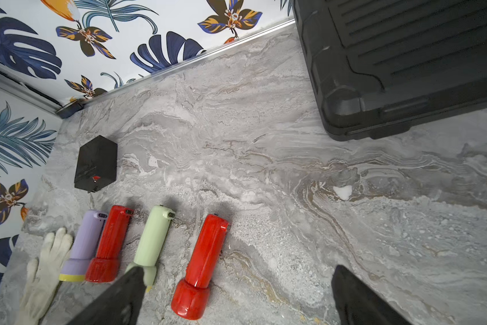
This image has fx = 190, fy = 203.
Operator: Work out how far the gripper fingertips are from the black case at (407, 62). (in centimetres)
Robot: 24.4 cm
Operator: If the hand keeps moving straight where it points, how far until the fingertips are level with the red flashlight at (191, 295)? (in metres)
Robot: 0.089 m
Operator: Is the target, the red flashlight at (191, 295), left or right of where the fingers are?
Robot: Left
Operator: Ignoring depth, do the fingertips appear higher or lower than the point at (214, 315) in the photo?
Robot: Higher
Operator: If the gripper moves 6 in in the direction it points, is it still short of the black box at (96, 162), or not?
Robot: Yes
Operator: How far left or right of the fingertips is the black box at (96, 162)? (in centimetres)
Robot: 31.0 cm to the left
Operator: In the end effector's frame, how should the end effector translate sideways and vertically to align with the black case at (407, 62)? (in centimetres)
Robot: 16.6 cm to the right / 9.0 cm up
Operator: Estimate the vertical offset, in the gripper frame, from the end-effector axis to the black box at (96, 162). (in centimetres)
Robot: 8.6 cm down
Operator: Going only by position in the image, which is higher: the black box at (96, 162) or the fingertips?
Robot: The black box at (96, 162)
